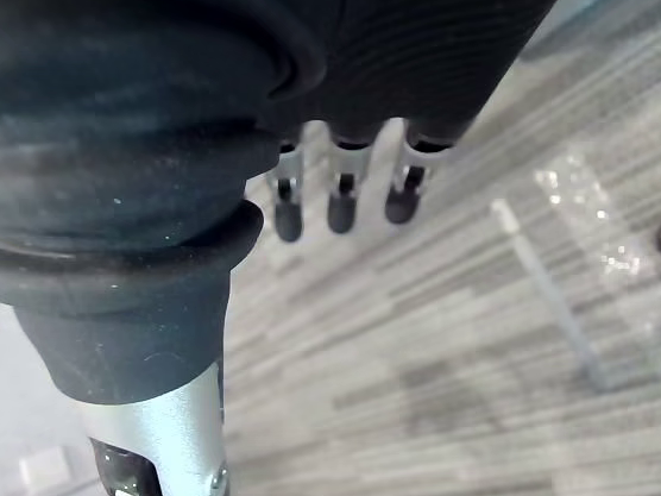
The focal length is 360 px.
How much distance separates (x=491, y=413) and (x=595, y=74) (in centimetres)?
52.4

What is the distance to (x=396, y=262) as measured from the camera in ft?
2.240

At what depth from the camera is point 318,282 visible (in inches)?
31.11

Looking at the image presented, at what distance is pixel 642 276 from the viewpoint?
49.5 centimetres

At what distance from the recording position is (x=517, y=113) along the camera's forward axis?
0.561 m

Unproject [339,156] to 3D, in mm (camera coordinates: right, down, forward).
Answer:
(3, -36, 147)

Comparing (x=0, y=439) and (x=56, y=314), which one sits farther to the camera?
(x=0, y=439)

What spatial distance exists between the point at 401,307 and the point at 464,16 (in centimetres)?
64.6

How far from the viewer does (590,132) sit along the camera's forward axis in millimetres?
516

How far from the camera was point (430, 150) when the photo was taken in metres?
0.137

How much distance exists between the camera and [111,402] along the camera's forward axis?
62 millimetres

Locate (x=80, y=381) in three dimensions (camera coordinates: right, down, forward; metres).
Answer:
(-0.043, 0.023, 0.059)

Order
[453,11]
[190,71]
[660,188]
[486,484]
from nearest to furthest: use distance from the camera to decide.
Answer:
[190,71], [453,11], [660,188], [486,484]

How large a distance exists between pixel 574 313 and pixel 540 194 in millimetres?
181

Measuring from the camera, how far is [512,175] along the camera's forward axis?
57.0 centimetres

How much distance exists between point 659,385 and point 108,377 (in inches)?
25.94

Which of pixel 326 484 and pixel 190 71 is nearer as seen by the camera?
pixel 190 71

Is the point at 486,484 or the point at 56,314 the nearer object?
the point at 56,314

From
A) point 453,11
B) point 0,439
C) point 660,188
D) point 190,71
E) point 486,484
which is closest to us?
point 190,71

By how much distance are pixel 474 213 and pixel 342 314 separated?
12.84 inches

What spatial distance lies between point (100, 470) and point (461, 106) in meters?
0.119

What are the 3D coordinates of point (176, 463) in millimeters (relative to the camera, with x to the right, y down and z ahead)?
(-32, 44, 70)

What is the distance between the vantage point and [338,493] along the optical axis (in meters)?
0.798
